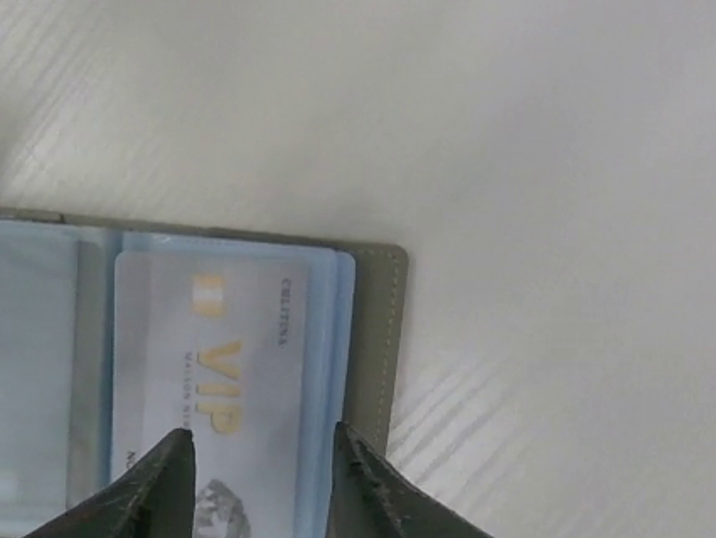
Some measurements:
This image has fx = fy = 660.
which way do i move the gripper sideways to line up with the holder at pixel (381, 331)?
right

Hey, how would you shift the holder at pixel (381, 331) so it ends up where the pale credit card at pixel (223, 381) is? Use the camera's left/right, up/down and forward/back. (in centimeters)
5 to the left; 1 down; 1 back

